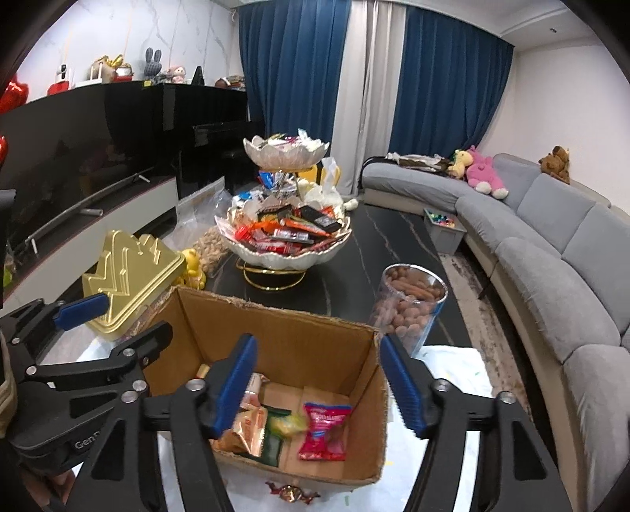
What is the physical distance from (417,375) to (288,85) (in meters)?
2.705

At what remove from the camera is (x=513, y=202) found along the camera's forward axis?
149.4cm

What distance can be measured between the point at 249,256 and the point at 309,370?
0.228m

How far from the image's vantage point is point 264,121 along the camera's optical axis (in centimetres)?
219.6

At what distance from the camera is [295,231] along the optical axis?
449 millimetres

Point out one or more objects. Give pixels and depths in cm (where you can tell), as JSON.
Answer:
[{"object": "dark wrapped candy", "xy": [291, 492]}, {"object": "two-tier white bowl stand", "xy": [283, 244], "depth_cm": 45.4}, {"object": "grey sofa", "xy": [551, 256]}, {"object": "open cardboard box", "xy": [275, 327], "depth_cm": 24.7}, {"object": "gold tin", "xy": [129, 280], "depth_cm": 27.6}, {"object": "blurred yellow-green packet", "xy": [289, 425], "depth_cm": 25.0}]

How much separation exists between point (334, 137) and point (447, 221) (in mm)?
1382

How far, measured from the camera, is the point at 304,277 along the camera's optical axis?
541mm

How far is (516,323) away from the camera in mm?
787

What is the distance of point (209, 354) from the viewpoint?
0.305 metres

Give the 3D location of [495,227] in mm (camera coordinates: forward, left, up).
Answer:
(1043, -951, 235)

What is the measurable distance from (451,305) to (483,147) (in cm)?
255.8

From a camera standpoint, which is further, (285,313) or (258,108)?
(258,108)

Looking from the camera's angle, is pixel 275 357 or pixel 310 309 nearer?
pixel 275 357

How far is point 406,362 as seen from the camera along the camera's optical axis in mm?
95

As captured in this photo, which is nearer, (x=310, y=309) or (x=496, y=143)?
(x=310, y=309)

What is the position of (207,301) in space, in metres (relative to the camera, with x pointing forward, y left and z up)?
(0.246, 0.122, -0.034)

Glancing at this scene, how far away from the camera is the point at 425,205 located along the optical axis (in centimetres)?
166.8
